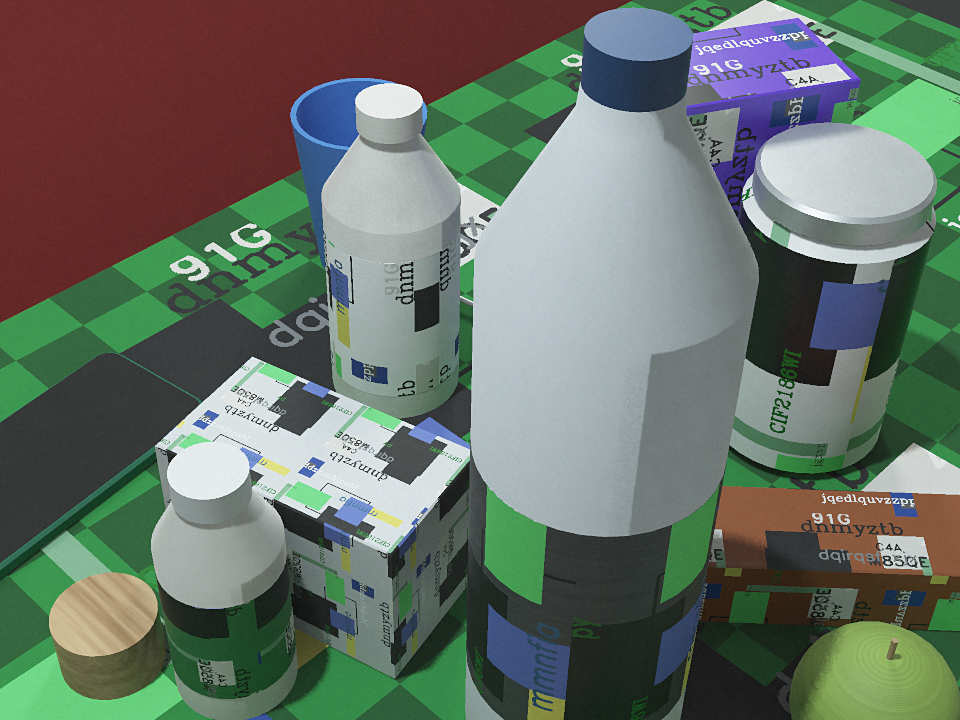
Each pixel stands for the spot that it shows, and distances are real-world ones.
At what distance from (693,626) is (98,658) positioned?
237 mm

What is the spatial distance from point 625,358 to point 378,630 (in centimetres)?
22.7

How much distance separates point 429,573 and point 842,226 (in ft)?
0.74

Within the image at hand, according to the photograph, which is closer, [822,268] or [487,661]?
[487,661]

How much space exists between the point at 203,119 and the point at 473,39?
299 millimetres

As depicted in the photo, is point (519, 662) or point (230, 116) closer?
point (519, 662)

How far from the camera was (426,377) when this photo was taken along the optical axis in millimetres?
731

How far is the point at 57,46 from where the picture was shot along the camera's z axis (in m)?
1.00

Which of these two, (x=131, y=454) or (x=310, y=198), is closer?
(x=131, y=454)

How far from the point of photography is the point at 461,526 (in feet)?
2.06

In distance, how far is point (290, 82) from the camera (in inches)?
46.50

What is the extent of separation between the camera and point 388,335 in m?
0.71

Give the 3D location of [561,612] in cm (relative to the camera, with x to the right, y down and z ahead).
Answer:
(2.8, 8.6, 50.4)

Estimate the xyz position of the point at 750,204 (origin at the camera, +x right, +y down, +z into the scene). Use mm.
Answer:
(120, -69, 655)

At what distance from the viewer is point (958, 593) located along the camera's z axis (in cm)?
63.0

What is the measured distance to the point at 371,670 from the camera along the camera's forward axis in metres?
0.62

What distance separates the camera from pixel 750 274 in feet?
1.47

